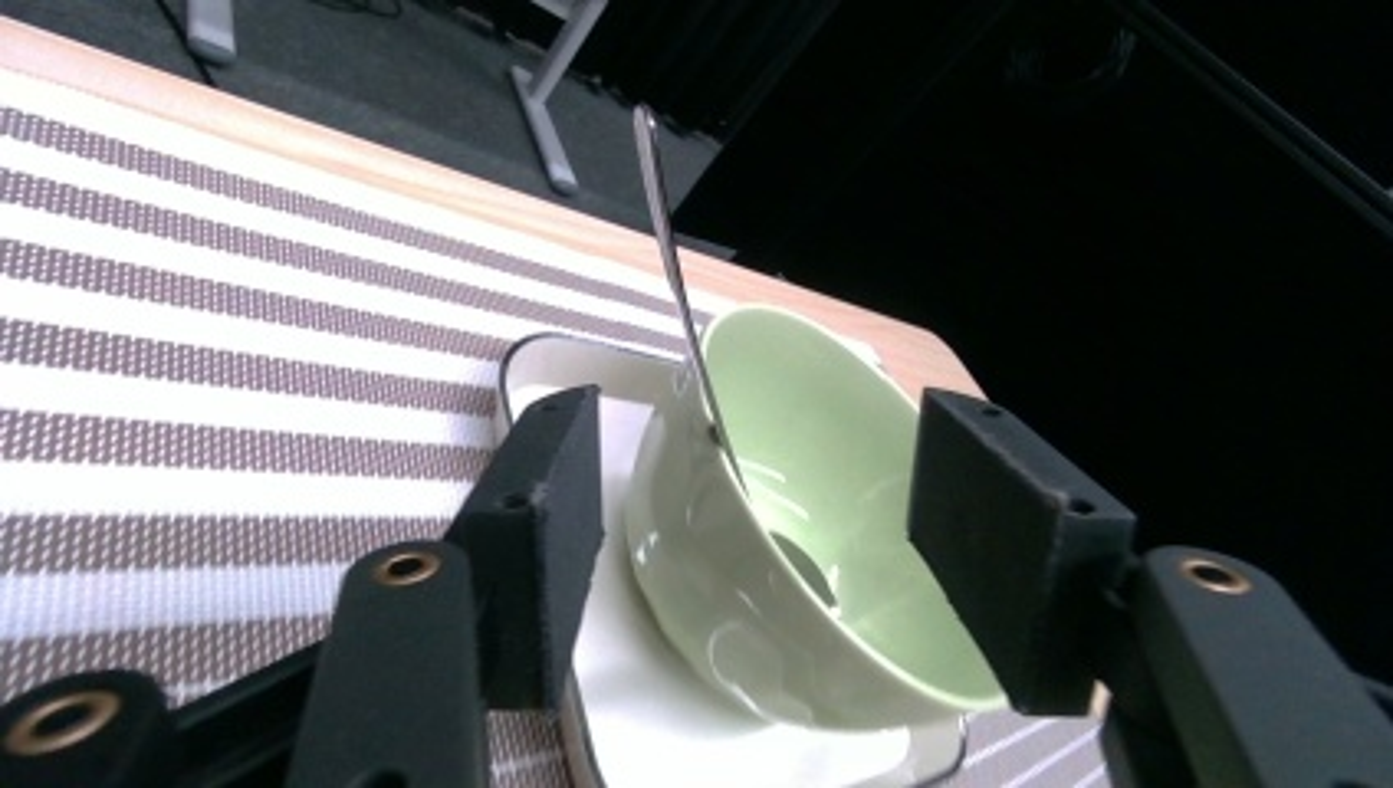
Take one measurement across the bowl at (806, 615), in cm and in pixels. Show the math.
Actual size ≈ 10.6 cm
Edge pixels: (721, 316), (847, 727)
Apparent size = √((847 − 721)² + (727 − 316)²) = 430 px
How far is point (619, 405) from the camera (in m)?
0.25
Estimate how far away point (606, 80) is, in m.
2.35
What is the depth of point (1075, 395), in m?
1.29
